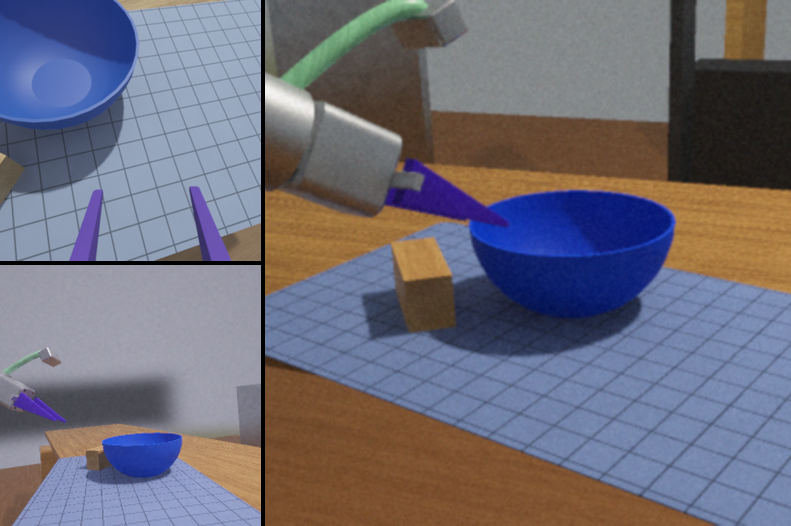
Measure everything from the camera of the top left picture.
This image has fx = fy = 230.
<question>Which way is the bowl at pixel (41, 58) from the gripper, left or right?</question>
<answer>left</answer>
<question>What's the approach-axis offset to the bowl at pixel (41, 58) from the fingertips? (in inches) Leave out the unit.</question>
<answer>8.9</answer>
